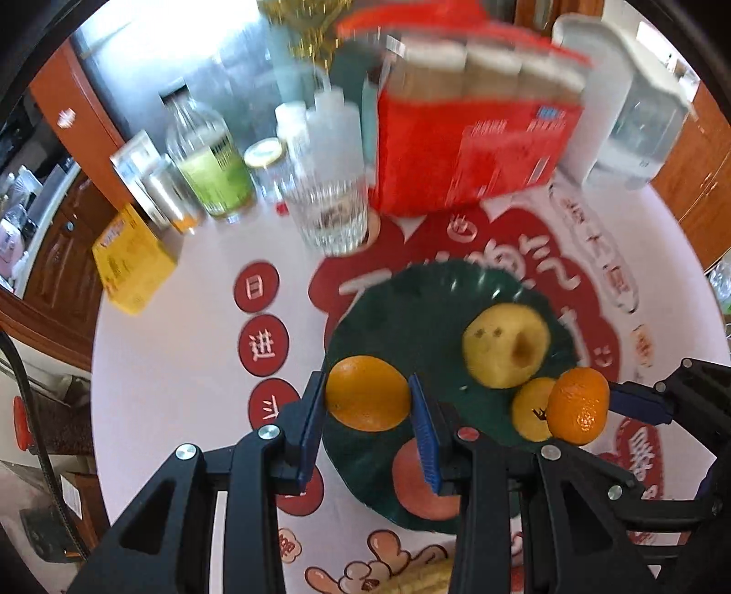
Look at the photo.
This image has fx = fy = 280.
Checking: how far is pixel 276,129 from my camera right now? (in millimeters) around 309 millimeters
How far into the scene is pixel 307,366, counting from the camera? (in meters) around 0.250 meters
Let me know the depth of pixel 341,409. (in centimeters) around 10.6 centimeters
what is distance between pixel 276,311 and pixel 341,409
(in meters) around 0.189 meters
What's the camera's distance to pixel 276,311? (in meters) around 0.274 meters
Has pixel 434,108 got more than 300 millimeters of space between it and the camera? no
